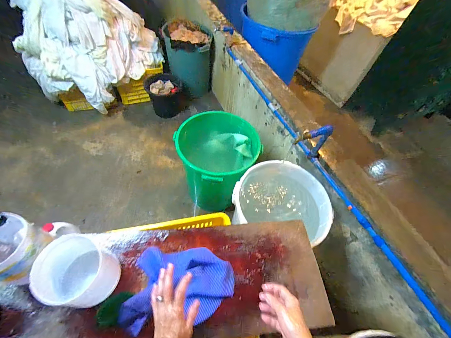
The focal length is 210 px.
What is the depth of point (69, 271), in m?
0.503
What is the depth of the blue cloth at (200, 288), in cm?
62.3
